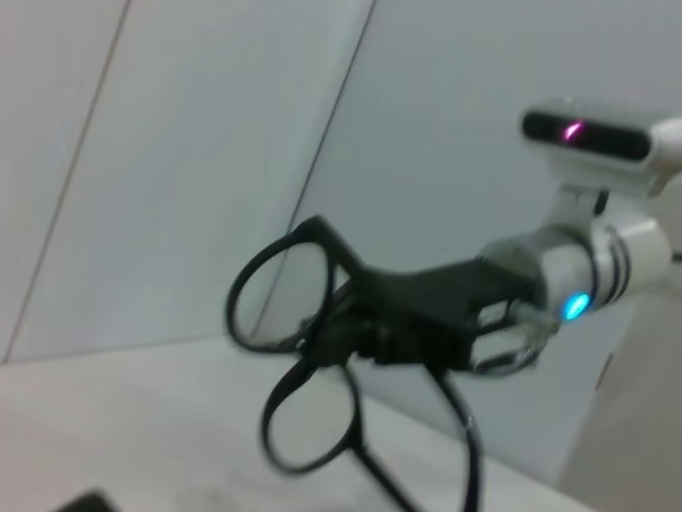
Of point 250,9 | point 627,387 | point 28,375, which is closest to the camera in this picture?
point 28,375

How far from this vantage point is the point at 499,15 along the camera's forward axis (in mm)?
873

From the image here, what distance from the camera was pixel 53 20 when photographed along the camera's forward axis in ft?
1.72

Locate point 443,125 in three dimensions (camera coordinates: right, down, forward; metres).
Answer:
(0.113, -0.145, 0.895)

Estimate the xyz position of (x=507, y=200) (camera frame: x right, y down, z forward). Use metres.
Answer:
(0.179, -0.060, 0.867)

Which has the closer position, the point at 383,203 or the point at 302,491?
the point at 302,491

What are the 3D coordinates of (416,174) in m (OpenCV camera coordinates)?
(0.085, -0.092, 0.906)

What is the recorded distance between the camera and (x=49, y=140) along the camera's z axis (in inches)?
22.05

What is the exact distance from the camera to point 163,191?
2.312ft

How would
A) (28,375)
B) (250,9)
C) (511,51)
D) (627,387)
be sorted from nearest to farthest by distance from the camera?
(28,375) → (250,9) → (511,51) → (627,387)

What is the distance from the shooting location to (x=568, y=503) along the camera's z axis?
2.694ft

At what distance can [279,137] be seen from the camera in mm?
855

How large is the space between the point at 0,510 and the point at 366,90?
0.63 m

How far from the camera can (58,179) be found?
58.3 cm

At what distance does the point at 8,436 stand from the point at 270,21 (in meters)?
0.43

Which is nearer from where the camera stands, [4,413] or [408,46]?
[4,413]

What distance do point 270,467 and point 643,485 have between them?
128.3cm

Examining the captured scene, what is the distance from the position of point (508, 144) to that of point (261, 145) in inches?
10.46

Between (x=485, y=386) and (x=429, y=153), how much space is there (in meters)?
0.27

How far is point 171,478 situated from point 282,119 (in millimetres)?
425

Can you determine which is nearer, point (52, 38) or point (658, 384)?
point (52, 38)

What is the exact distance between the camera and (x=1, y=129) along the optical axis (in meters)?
0.52

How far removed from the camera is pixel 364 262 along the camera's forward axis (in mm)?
930
